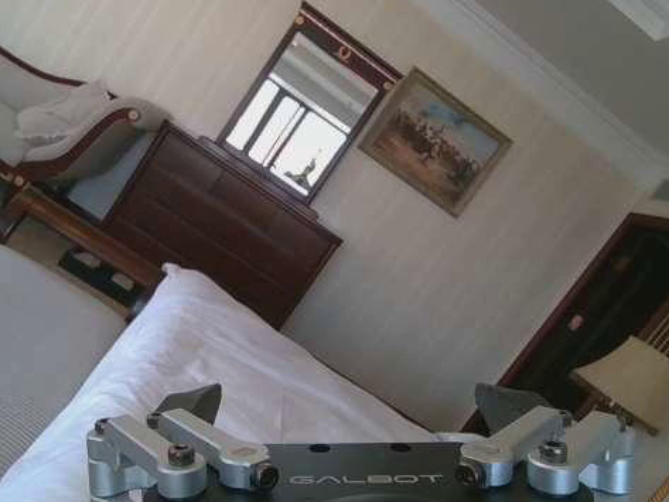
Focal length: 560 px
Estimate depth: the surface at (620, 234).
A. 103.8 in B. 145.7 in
B
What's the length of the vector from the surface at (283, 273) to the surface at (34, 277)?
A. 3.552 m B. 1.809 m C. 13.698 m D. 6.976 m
B
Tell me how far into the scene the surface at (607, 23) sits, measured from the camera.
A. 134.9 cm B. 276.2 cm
B
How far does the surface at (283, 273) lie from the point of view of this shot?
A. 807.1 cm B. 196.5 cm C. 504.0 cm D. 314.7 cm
D
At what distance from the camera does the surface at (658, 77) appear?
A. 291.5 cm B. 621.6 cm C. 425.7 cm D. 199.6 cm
A
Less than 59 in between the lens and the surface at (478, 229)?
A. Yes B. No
B
